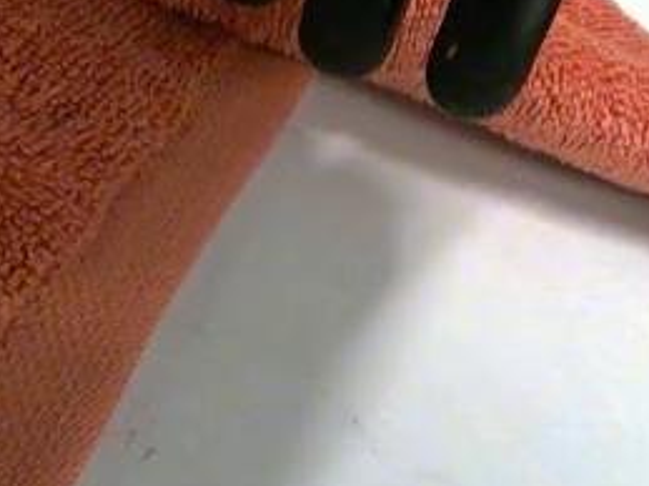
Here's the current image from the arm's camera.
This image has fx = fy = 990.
Q1. What's the as-the-crow-flies distance from the surface at [342, 129] to the surface at [647, 367]? [inches] Answer in JSON.
A1. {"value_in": 2.7}

Q2. Now find how far the surface at [447, 361] is from the surface at [216, 291]. [inches] Answer in JSON.
A2. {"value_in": 1.6}

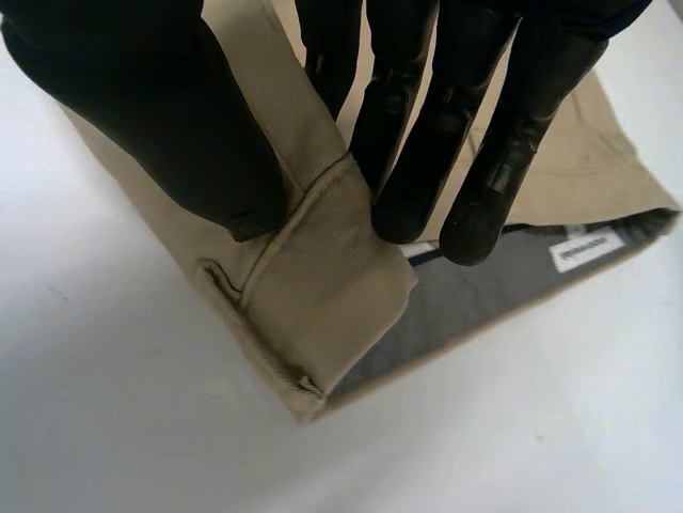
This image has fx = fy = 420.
Q3. What's the as-the-crow-flies distance from the surface at [564, 152] to the surface at [90, 413]? [inches] Answer in JSON.
A3. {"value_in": 11.9}

Q4. Now find how far the surface at [682, 379] is from the surface at [583, 469]. [inches] Answer in JSON.
A4. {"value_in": 4.7}

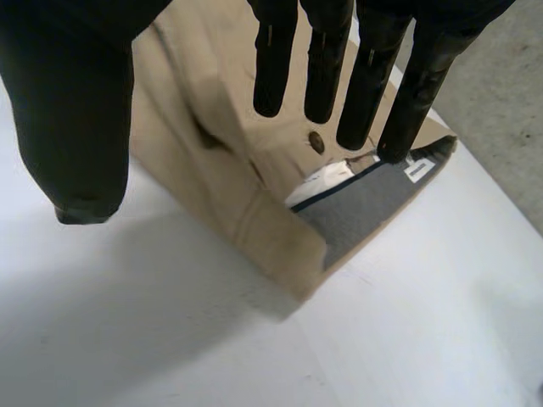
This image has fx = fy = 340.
Q5. What's the as-the-crow-flies distance from the surface at [251, 299] to the surface at [473, 236]? [inches] Answer in JSON.
A5. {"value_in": 11.9}

Q6. Now find how far the surface at [181, 244] is from the surface at [527, 103]. [inches] Answer in JSON.
A6. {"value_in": 23.5}

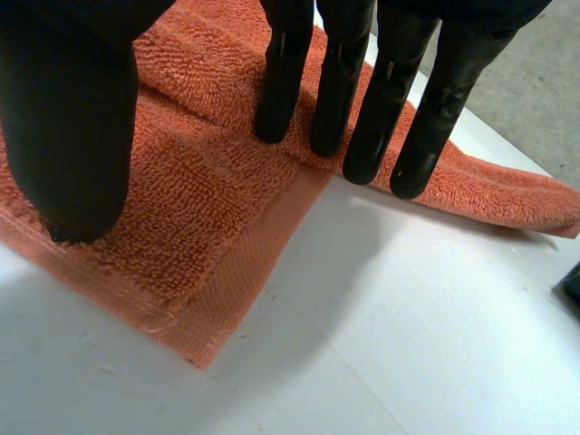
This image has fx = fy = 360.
Q7. What's the as-the-crow-flies distance from the surface at [37, 272] to the surface at [62, 304]? [inches] Answer in JSON.
A7. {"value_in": 0.4}

Q8. Now find how far the surface at [468, 277] is from the surface at [563, 89]. [inches] Answer in JSON.
A8. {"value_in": 17.8}

